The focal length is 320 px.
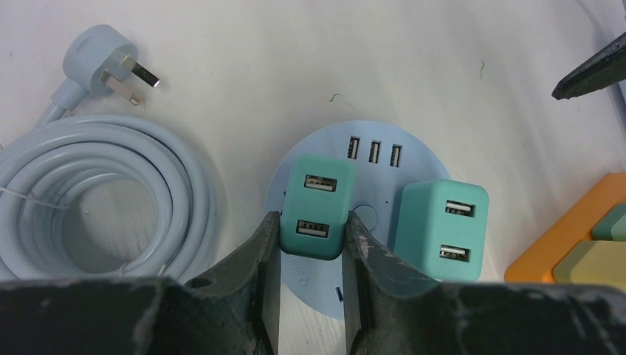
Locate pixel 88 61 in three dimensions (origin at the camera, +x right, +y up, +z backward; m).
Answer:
(-0.124, 0.063, -0.170)

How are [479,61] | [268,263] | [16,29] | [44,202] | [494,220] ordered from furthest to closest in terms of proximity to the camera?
[479,61] → [494,220] → [16,29] → [44,202] → [268,263]

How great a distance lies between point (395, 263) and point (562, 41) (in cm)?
33.2

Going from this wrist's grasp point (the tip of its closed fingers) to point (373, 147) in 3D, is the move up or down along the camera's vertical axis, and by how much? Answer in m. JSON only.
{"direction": "up", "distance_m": 0.035}

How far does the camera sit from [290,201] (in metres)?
0.122

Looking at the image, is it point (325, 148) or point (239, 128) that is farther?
point (239, 128)

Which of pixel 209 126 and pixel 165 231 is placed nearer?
pixel 165 231

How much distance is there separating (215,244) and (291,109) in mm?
100

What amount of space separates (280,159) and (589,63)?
0.518 ft

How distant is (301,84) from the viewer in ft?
0.725

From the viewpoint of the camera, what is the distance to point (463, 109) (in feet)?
0.833

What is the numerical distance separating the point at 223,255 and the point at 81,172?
0.090 m

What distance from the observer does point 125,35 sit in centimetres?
19.5

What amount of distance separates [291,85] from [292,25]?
1.78 inches

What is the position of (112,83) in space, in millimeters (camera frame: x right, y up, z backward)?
(-118, 55, -181)

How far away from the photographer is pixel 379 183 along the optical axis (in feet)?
0.547

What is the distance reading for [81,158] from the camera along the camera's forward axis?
6.68 inches

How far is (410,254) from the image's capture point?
0.444 ft

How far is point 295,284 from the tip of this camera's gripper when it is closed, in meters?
0.035

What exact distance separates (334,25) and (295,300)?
0.636 feet

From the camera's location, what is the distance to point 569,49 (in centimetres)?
29.7

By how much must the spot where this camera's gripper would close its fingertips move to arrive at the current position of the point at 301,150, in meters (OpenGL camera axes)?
(-0.007, 0.033, -0.019)

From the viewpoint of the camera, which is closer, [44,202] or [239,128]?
[44,202]

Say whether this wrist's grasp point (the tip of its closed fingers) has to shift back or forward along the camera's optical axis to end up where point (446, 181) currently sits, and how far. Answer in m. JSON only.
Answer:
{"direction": "back", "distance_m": 0.021}

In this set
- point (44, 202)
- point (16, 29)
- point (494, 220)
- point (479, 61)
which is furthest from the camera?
point (479, 61)

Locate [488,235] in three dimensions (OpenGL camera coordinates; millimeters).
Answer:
(130, -43, -242)

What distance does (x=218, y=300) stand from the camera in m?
0.044
